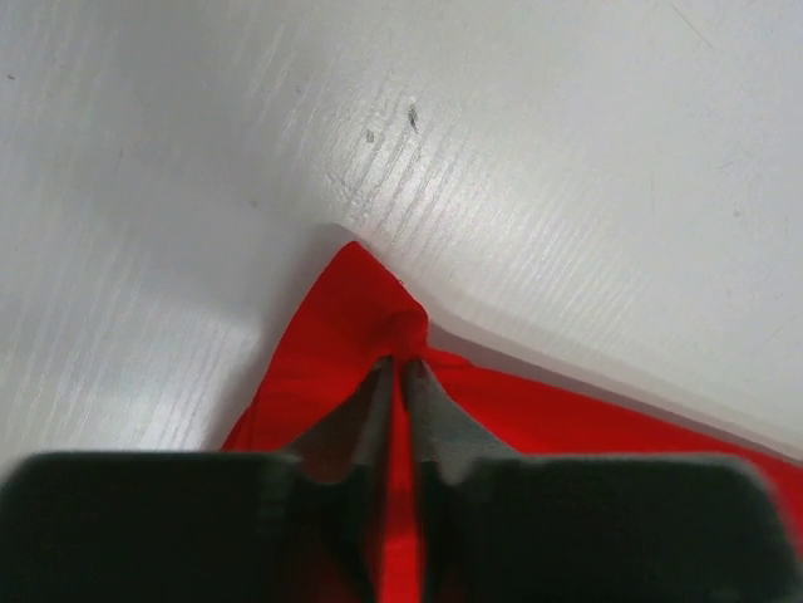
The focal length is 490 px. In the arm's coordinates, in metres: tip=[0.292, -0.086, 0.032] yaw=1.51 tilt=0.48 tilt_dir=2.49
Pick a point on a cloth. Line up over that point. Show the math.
Cloth: at (358, 317)
Going straight down, the gripper lands at: (388, 345)
Offset right in the image ≈ -0.009 m
Offset up in the image ≈ 0.008 m
Image right, in the arm's axes = (cos(yaw), sin(yaw)) = (cos(1.51), sin(1.51)) = (0.061, 0.998)
Image up, in the arm's axes = (-sin(yaw), cos(yaw)) = (-0.998, 0.061)
Move = offset right × image right + offset up × image up = -0.009 × (0.061, 0.998) + 0.008 × (-0.998, 0.061) = (-0.009, -0.008) m
Target = tip + move = (0.292, -0.086) + (-0.009, -0.008) = (0.283, -0.094) m
Distance to move = √((-0.009)² + (-0.008)²) = 0.012 m
Lined up already (within 0.02 m)? 0.012 < 0.02, so yes
